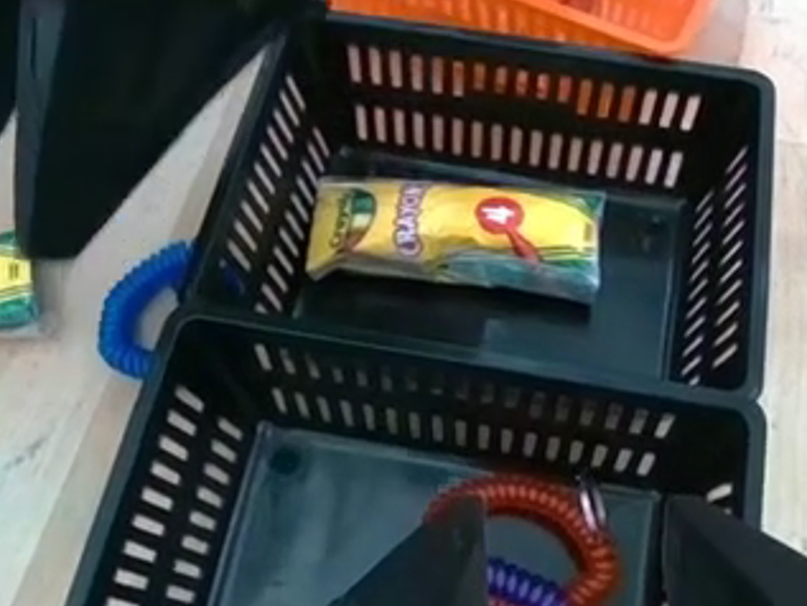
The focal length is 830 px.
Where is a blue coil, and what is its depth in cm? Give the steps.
Location: (159, 273)
Opposite edges: (115, 368), (159, 252)
Apparent size = √((159 − 115)² + (368 − 252)²) = 124 px
Physical size ≈ 4.3 cm
Depth = focal length × physical size / apparent size = 830 × 4.3 / 124 = 28.8 cm
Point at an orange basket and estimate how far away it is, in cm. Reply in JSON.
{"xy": [507, 6], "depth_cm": 26.4}
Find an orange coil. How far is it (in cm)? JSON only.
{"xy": [520, 497], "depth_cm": 24.1}
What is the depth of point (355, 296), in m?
0.279
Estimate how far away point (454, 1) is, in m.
0.273
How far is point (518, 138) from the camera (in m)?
0.282
